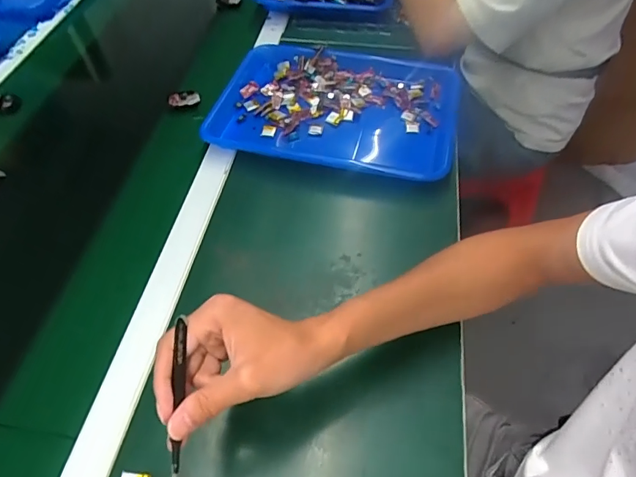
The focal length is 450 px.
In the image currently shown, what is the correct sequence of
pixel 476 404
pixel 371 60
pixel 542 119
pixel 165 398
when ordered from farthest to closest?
1. pixel 542 119
2. pixel 371 60
3. pixel 476 404
4. pixel 165 398

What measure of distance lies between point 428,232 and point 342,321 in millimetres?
243

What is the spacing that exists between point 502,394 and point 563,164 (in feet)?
2.555

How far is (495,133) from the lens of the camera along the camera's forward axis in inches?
34.83

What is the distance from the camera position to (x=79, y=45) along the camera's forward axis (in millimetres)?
2096

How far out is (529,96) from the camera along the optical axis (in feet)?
2.903

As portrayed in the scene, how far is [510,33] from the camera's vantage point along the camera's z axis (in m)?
0.722

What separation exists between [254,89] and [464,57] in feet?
1.605

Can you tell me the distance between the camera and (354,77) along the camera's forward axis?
28.20 inches

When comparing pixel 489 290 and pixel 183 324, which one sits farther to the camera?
pixel 489 290

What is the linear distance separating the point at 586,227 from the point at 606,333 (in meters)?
0.958

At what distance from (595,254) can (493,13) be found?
1.526 ft

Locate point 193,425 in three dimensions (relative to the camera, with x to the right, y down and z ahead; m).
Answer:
(-0.085, 0.127, 0.305)

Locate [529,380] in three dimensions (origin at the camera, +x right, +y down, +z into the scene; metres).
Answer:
(0.553, 0.374, 1.191)

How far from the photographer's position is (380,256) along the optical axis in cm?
52.1

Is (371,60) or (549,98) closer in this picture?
(371,60)

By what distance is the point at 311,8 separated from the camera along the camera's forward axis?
807mm

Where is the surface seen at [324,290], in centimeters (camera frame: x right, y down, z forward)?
(0.7, 5.6, 48.5)

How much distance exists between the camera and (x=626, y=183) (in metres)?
1.562

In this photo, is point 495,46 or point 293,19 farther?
point 293,19

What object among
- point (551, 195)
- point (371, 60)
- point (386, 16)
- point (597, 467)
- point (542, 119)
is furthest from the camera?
point (551, 195)

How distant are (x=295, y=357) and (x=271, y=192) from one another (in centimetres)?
30.7

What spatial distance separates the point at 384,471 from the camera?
38.1 centimetres
